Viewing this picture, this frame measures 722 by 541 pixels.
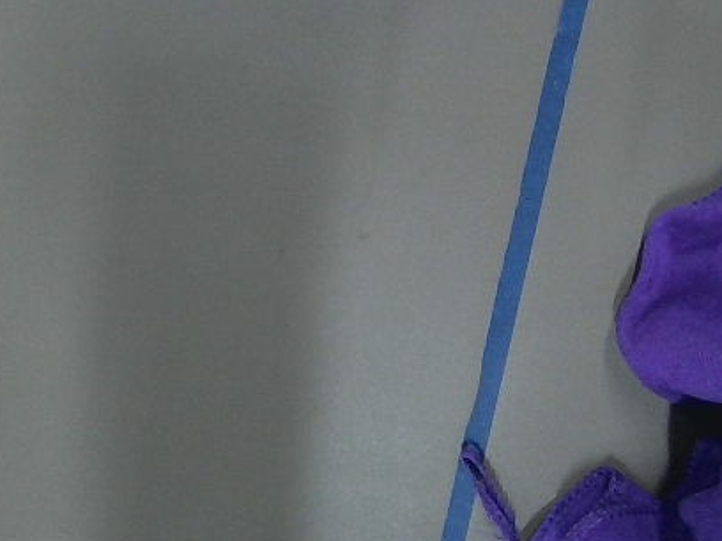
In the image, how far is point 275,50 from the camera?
0.317m

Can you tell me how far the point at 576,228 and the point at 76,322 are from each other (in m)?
0.204

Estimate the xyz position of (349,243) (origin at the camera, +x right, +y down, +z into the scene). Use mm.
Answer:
(-4, -11, 328)

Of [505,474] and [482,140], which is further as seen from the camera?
[505,474]

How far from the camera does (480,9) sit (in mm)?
308

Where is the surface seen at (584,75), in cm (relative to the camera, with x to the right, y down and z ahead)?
(8.7, -7.6, 31.0)

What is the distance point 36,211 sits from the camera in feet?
1.099

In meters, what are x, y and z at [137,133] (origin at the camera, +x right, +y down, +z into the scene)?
(-0.087, -0.054, 0.327)

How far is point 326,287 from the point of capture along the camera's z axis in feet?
1.088

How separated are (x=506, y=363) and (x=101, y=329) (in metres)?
0.164

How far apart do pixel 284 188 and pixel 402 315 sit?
70mm

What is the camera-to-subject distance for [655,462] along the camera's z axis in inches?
13.25

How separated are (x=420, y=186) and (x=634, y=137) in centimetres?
8.7

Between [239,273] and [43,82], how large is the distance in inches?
4.18

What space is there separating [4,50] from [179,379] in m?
0.146

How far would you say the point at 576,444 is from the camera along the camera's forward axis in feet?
1.105

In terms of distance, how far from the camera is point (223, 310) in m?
0.336

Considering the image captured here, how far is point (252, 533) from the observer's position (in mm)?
351

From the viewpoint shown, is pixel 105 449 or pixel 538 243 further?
pixel 105 449

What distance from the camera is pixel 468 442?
339 millimetres
